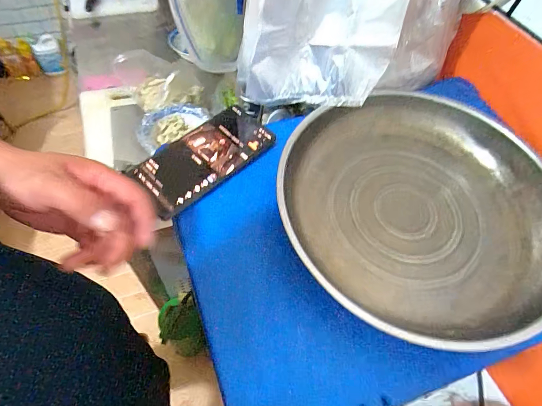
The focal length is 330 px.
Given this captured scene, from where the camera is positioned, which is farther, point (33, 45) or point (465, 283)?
point (33, 45)

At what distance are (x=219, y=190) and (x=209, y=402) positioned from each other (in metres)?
1.130

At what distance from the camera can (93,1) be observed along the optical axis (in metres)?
1.079

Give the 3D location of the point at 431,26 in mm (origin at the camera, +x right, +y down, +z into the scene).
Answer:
(176, -196, 378)

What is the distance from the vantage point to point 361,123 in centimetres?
39.1

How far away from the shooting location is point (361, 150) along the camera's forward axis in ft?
1.261

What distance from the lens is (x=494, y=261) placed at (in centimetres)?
33.9

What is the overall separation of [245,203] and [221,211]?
0.086 ft

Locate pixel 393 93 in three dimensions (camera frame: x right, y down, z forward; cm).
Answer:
(14.3, -13.0, 40.0)

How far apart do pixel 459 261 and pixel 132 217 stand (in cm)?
31.5

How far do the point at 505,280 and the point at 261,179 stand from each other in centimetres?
24.9

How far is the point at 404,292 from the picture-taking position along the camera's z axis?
12.54 inches

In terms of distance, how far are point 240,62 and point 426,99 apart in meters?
0.220

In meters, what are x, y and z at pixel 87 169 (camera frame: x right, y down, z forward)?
(-0.145, -0.027, 0.249)

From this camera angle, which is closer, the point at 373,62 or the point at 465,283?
the point at 465,283

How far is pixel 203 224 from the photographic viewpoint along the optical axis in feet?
1.066

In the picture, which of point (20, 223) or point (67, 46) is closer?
point (20, 223)

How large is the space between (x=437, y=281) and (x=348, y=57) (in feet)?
0.805

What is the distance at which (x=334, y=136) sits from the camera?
0.377 meters

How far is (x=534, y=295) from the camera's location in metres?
0.301

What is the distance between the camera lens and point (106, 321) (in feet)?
1.297

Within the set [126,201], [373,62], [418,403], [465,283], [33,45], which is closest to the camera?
[126,201]

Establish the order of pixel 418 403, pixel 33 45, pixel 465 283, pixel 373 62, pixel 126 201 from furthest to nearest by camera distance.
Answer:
pixel 33 45 → pixel 418 403 → pixel 373 62 → pixel 465 283 → pixel 126 201
